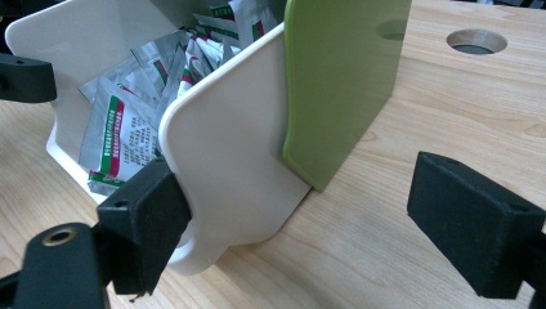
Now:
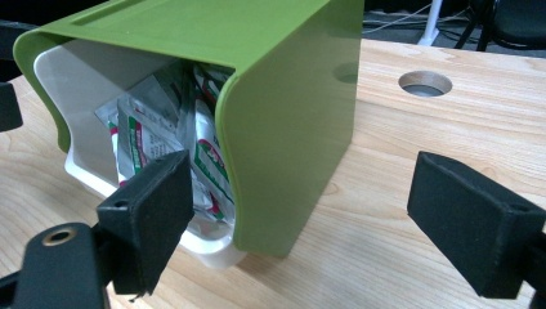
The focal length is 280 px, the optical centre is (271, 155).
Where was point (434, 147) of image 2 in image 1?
[480, 103]
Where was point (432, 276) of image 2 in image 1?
hidden
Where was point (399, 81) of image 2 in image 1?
[447, 39]
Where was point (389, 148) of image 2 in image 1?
[431, 102]
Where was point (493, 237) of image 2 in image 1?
on the gripper
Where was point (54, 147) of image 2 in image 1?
hidden
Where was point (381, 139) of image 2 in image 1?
[423, 94]
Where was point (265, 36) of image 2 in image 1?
out of view
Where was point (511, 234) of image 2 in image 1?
on the gripper
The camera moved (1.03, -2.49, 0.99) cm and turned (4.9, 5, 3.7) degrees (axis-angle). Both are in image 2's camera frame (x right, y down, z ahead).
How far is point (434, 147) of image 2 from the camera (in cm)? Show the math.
In image 1: (480, 103)
Lens distortion: small
Without the rotation = (480, 103) rotated by (-4.9, -5, -3.7) degrees = (439, 118)
Disparity in y = 118 − 147 = -29 px
Pixels from centre = 118 − 155 = -37 px
Depth = (focal length × move down − pixels from centre × move ahead) / disparity = (280 × (-2.49) − (-37) × 0.99) / (-29) = (-697.2 − (-36.63)) / (-29) = -660.57 / (-29) = 22.8 cm
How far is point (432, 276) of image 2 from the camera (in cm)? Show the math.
In image 1: hidden, so can't triangulate
Depth by eye ≈ 15.5 cm
